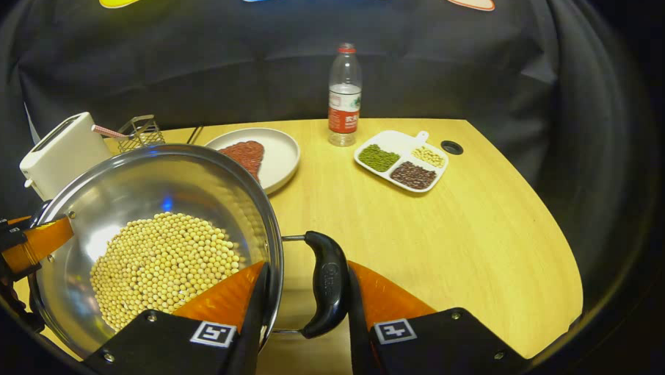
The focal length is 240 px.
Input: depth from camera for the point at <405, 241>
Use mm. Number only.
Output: 310
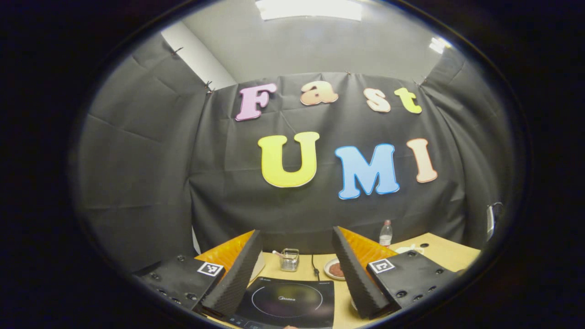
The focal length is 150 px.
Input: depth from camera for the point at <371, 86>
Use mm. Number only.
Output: 837
